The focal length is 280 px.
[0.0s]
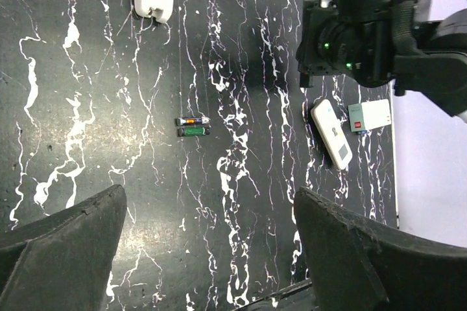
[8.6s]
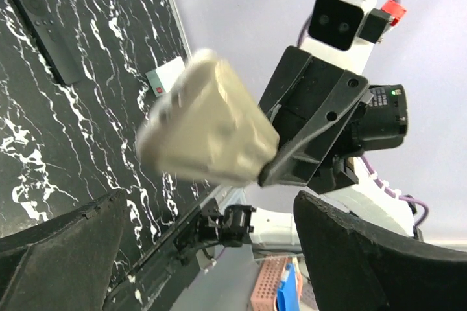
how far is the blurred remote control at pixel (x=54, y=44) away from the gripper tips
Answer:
409 millimetres
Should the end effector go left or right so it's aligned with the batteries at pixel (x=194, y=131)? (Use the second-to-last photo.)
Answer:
Left
